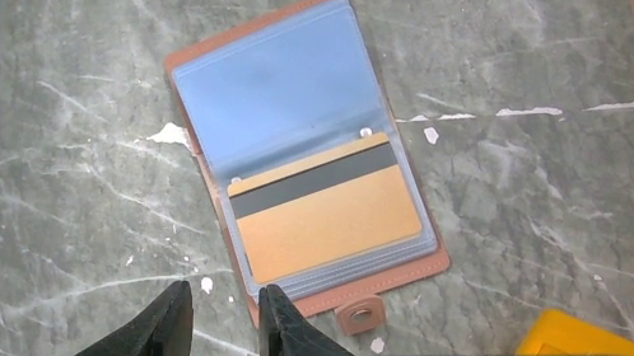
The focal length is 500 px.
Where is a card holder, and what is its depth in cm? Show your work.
Position in the image: (298, 146)
Edges: (248, 21), (367, 330)
Size in the image = √((367 - 248)² + (330 - 21)²) = 331 px
True size ≈ 17.2 cm
Depth = focal length · true size / size in the image = 500 · 17.2 / 331 = 26.0 cm
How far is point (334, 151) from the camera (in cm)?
25.3
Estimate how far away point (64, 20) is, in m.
0.301
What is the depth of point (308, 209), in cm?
25.1
